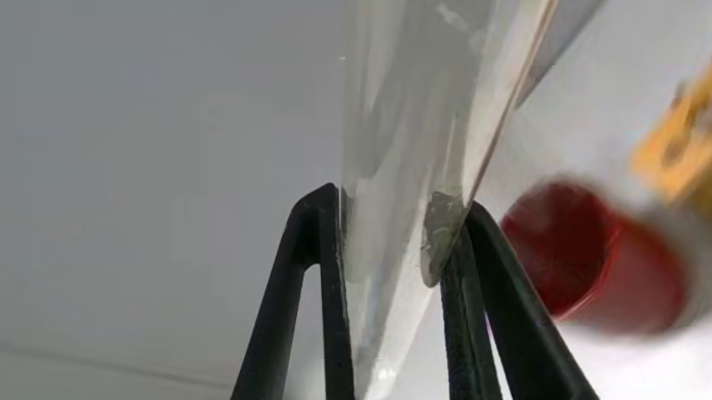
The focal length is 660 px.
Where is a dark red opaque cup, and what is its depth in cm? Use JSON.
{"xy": [607, 270], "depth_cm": 32.7}
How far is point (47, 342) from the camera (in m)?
0.575
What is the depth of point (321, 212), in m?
0.123
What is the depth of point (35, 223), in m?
0.498
